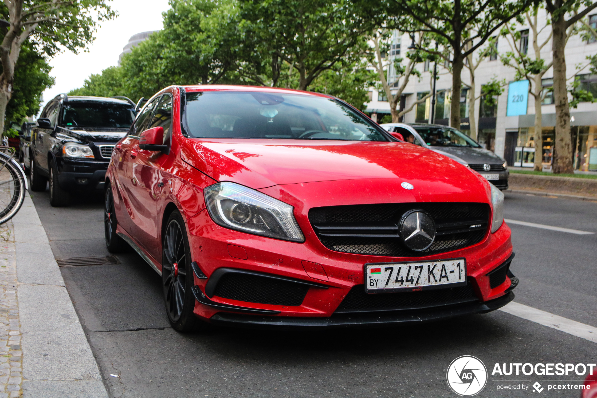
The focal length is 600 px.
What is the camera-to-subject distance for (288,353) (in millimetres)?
3199

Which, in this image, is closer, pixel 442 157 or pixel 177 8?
pixel 442 157

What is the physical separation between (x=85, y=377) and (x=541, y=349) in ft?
7.73

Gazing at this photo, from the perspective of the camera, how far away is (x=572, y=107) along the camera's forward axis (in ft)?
94.3

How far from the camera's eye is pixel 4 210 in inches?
248

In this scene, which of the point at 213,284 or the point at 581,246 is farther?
the point at 581,246

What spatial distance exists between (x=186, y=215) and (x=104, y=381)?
94 centimetres

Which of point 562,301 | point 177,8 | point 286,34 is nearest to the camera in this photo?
point 562,301

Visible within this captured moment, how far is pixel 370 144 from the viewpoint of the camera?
421 centimetres

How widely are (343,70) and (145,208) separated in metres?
40.8

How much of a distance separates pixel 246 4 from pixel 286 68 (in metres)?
13.6

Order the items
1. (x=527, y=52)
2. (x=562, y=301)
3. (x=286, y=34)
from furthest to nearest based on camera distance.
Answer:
(x=527, y=52) → (x=286, y=34) → (x=562, y=301)

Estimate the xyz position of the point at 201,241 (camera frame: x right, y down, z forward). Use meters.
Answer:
(-0.50, 0.22, 3.08)

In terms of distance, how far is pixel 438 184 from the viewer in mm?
3234

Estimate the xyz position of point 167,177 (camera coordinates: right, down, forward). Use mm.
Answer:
(-823, -137, 3764)

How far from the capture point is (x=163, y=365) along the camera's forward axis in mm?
3047

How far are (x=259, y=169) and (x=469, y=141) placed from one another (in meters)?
12.2

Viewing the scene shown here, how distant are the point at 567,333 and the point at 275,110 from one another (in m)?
2.49

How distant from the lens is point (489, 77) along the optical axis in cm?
4159

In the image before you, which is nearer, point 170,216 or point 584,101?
point 170,216

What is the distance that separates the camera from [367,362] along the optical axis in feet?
10.1

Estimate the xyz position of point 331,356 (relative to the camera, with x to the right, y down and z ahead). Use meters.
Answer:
(0.17, 0.83, 3.15)

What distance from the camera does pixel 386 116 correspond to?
181ft
